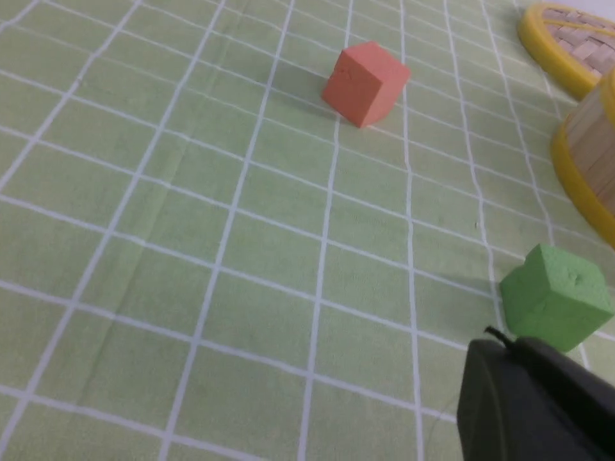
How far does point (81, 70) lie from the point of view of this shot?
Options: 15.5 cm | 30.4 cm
30.4 cm

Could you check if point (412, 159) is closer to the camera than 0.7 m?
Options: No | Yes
Yes

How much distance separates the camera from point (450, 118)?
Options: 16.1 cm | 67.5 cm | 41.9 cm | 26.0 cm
41.9 cm

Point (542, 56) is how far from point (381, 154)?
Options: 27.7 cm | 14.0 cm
27.7 cm

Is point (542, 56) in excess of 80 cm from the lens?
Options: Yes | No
No

